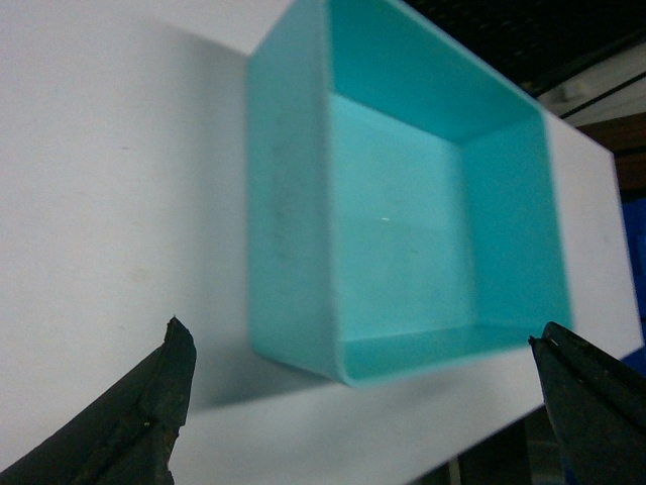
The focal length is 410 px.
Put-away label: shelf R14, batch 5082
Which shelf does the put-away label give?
Shelf R14
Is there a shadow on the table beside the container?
Yes, a shadow falls on the table next to it.
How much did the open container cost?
The photo can't tell.
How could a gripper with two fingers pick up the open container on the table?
Pinch one of its thin side walls at the rim and lift slowly, keeping it level.
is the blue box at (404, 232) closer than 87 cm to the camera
yes
